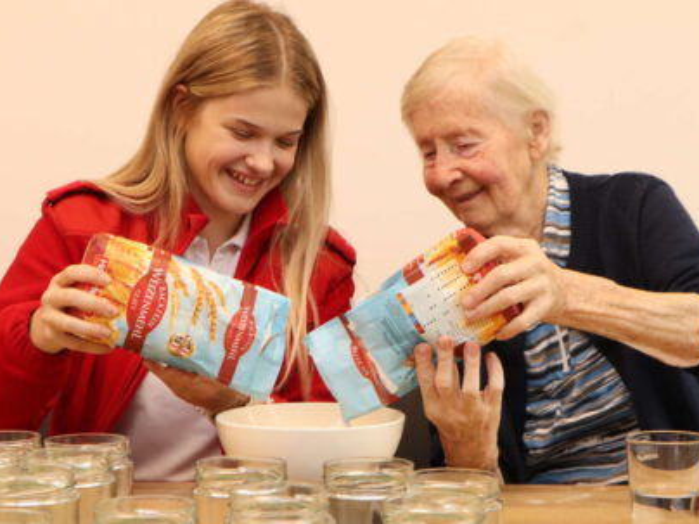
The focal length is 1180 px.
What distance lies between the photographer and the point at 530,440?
1.66 metres

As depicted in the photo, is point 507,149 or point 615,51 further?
point 615,51

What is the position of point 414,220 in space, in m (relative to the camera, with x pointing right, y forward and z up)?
(0.12, 2.26, 0.08)

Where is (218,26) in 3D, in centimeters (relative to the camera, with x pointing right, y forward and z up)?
(-18, 163, 32)

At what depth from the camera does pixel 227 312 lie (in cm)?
114

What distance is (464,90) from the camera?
1.66m

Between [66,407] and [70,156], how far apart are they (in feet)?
2.65

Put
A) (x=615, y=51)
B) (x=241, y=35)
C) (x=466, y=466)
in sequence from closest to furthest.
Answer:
1. (x=466, y=466)
2. (x=241, y=35)
3. (x=615, y=51)

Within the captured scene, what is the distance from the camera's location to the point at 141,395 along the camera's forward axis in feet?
5.34

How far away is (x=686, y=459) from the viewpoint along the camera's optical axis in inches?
39.6

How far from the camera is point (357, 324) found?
3.76ft

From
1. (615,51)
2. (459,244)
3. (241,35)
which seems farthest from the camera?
(615,51)

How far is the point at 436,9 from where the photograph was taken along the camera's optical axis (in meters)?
2.25

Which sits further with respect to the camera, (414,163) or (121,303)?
(414,163)

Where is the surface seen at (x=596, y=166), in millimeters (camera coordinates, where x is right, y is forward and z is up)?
(467, 2233, 180)

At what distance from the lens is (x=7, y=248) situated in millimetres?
2332

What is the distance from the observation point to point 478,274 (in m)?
1.10

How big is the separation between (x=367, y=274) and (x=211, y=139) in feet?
2.43

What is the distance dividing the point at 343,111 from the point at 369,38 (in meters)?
0.15

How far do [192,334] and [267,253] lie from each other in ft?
1.88

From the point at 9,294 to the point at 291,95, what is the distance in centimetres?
45

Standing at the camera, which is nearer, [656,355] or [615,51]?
[656,355]

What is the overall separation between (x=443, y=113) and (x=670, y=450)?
767 millimetres
